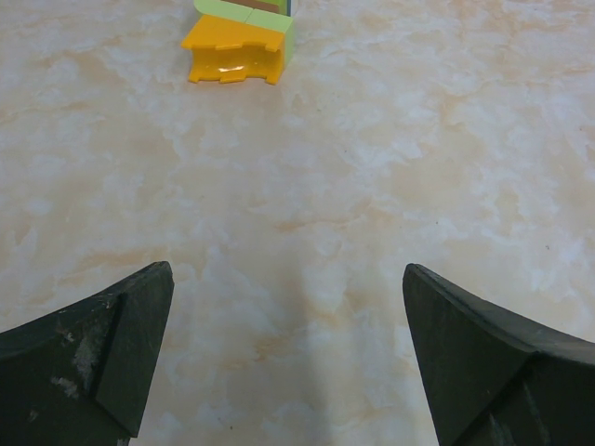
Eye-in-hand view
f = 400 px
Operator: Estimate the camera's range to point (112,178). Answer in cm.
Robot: 25.7 cm.
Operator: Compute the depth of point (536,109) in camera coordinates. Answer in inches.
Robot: 11.8 in.
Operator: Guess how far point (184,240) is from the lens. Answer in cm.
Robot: 23.8 cm.
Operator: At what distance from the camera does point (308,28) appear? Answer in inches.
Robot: 13.3 in.
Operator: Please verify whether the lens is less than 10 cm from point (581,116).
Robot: No.
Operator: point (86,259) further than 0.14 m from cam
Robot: Yes.
